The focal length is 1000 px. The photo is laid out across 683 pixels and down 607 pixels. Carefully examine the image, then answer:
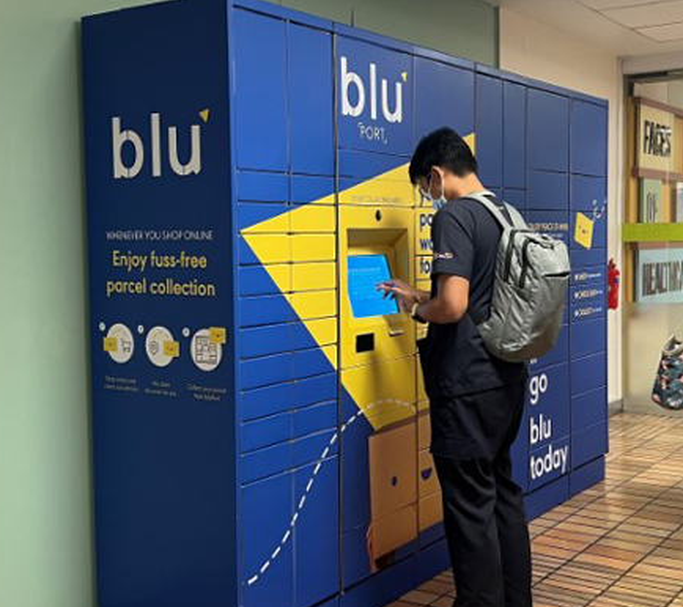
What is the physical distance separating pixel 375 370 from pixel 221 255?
873 millimetres

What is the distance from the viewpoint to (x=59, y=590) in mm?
3246

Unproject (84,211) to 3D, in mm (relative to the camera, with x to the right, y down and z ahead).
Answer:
(-833, -298, 3284)

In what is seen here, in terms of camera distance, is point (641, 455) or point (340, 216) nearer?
point (340, 216)

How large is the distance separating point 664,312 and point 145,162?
17.6 feet

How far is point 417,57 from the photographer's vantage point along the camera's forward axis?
3.74 meters

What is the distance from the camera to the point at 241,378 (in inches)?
116

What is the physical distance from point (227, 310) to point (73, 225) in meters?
0.68

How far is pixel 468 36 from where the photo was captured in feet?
18.4

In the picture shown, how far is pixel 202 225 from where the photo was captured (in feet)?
9.74

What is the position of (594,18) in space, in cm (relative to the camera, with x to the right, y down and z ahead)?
(160, -180, 624)

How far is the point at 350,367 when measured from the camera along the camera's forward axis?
3422 mm

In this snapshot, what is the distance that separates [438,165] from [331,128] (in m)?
0.40

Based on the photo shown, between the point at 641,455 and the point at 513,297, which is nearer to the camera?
the point at 513,297

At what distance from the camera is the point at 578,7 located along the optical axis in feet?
19.5

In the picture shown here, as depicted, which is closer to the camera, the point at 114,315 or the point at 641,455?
the point at 114,315

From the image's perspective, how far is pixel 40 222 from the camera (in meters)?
3.15

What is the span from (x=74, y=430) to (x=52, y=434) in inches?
3.4

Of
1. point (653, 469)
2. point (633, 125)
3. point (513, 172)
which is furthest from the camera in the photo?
point (633, 125)

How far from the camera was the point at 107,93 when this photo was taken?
3176 mm

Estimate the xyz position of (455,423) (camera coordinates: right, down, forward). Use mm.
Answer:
(351, 370, 3041)

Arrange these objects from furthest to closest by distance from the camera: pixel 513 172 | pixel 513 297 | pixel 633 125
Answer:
1. pixel 633 125
2. pixel 513 172
3. pixel 513 297

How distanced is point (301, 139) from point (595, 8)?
11.5ft
